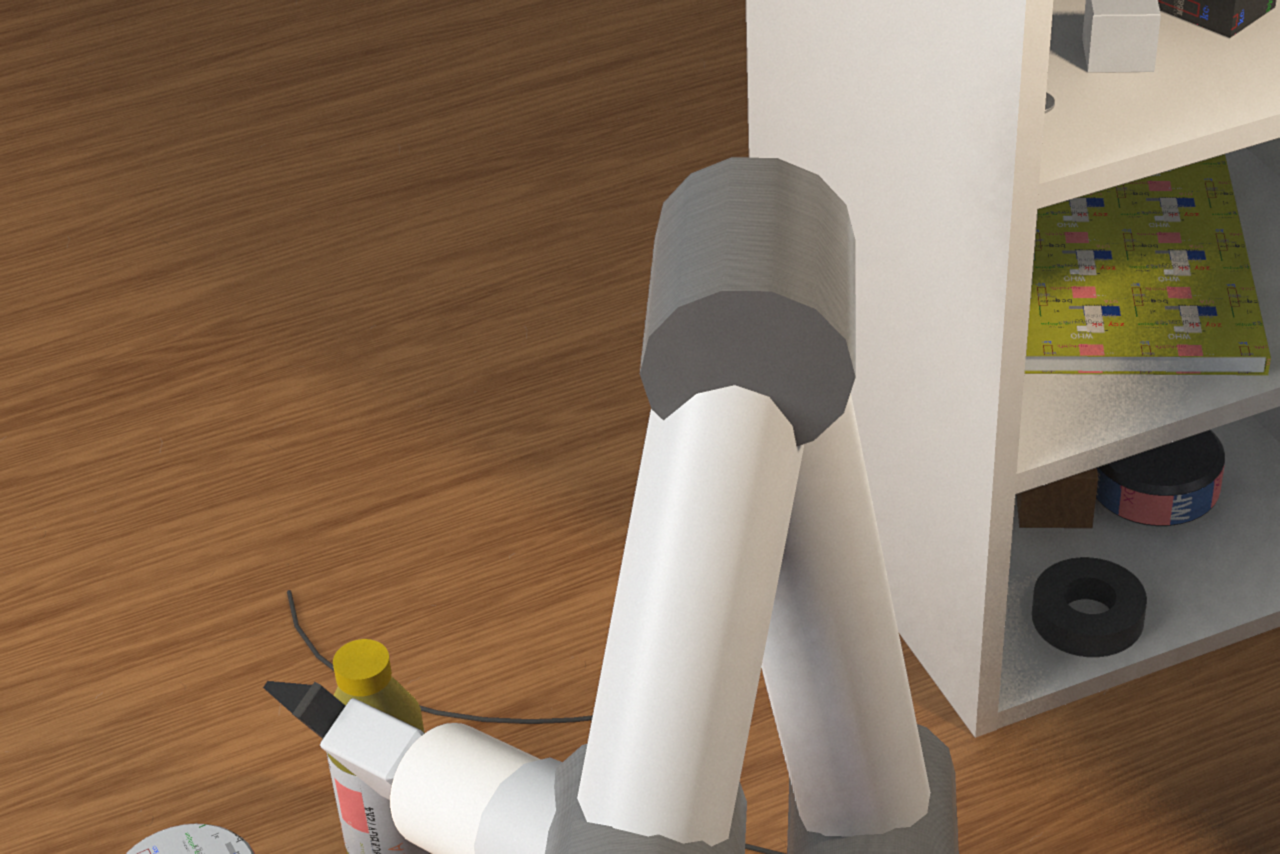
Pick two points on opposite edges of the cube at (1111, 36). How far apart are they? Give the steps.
Real span ≈ 3.8 cm
Edge pixels: (1082, 36), (1157, 36)
Span in pixels = 1157 − 1082 = 75 px
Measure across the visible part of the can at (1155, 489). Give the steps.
Real span ≈ 7.9 cm
Edge pixels: (1104, 506), (1223, 468)
Span in pixels = √((1223 − 1104)² + (506 − 468)²) = 125 px
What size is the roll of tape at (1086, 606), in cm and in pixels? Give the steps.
Real span ≈ 6.7 cm
Edge pixels: (1033, 602), (1145, 612)
Span in pixels = √((1145 − 1033)² + (612 − 602)²) = 112 px
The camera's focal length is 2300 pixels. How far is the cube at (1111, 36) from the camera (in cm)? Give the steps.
Depth = focal length × real span / span in pixels = 2300 × 3.8 / 75 = 116.5 cm
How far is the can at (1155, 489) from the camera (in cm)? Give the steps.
Depth = focal length × real span / span in pixels = 2300 × 7.9 / 125 = 145.4 cm
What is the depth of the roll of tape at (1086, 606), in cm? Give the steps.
Depth = focal length × real span / span in pixels = 2300 × 6.7 / 112 = 137.6 cm
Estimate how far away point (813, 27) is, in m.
1.294
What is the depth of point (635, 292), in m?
1.730
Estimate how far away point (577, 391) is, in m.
1.643
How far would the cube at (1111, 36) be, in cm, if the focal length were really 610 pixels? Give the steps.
Depth = focal length × real span / span in pixels = 610 × 3.8 / 75 = 30.9 cm
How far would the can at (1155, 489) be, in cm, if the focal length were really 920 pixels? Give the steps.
Depth = focal length × real span / span in pixels = 920 × 7.9 / 125 = 58.1 cm
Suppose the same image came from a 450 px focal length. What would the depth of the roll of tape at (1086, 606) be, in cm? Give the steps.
Depth = focal length × real span / span in pixels = 450 × 6.7 / 112 = 26.9 cm
